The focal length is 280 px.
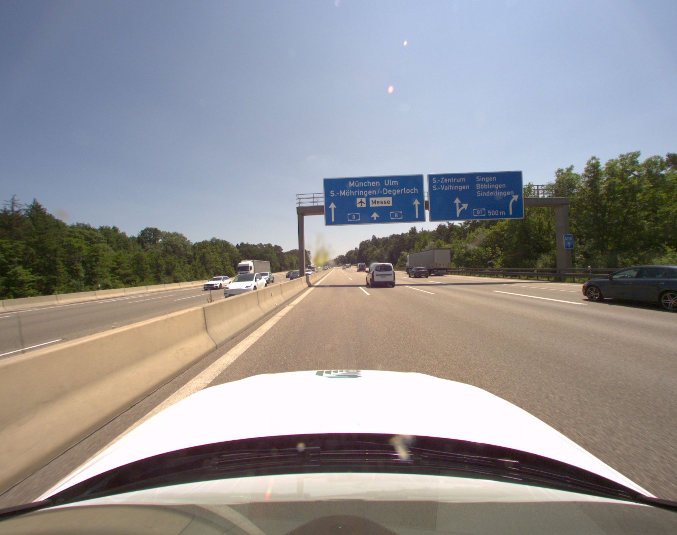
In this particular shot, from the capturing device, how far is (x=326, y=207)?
24.6m

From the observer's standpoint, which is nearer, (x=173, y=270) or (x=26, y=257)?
(x=26, y=257)

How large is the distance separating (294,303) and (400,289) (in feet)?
27.8

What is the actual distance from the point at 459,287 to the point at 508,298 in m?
6.56

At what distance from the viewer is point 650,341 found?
536 centimetres

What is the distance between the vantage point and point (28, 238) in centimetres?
4582

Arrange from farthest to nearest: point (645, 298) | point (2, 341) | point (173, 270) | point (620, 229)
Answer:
point (173, 270) > point (620, 229) > point (645, 298) > point (2, 341)

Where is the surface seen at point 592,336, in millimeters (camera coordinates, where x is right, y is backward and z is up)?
(5182, -5728, -1384)

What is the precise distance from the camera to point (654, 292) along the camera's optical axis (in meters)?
9.14

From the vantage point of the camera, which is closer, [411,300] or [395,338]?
[395,338]

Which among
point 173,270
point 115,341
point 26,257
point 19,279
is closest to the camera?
point 115,341

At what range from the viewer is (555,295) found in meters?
13.2

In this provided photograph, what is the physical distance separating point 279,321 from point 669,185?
38799 millimetres

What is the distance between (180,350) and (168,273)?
82.0 metres

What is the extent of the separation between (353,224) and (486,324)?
1851 cm

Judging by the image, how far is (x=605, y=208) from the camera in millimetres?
28900

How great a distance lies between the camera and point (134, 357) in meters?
3.37

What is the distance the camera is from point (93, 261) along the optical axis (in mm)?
51683

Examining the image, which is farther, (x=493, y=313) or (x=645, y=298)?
(x=645, y=298)

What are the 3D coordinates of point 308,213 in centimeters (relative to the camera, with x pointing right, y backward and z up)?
(-270, -2494, 481)

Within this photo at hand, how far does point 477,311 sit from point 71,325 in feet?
50.0

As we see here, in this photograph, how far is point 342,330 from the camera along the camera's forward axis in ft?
21.7

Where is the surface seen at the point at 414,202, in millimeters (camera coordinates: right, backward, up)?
(6771, -24666, 5698)
